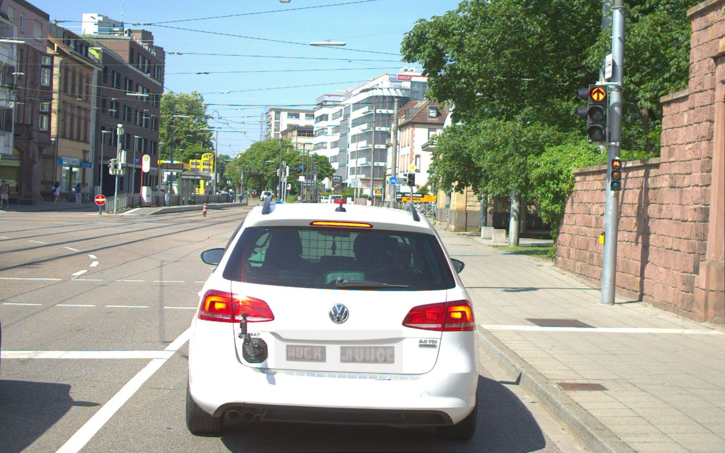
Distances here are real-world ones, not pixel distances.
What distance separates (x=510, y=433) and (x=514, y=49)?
22245mm

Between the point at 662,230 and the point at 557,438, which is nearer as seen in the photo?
the point at 557,438

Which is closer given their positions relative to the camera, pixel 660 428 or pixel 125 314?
pixel 660 428

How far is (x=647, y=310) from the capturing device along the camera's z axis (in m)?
17.7

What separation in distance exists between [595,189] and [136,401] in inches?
645

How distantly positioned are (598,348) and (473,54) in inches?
727

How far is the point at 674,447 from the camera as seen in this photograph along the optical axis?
753 cm

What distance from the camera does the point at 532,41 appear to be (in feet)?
98.7

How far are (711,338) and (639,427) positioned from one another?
243 inches

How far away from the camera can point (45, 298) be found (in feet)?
56.0

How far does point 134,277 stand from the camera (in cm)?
2134

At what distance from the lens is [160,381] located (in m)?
10.1

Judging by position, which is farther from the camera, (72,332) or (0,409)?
(72,332)

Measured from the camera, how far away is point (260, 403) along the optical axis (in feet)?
22.7

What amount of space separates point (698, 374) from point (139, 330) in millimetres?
5951

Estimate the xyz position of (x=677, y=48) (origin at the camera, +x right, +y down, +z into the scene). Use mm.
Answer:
(6194, -3357, 25236)

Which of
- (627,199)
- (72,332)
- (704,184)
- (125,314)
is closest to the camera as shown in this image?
(72,332)

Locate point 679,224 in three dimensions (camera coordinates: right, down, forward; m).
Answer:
(4.35, 0.04, 17.65)

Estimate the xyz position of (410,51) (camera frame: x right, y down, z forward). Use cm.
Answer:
(130, -441, 3356)

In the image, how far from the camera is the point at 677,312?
17443 millimetres

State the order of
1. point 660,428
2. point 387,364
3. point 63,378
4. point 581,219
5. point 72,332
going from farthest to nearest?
1. point 581,219
2. point 72,332
3. point 63,378
4. point 660,428
5. point 387,364

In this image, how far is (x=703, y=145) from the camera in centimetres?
1655

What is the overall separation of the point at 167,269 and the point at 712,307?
1134 centimetres
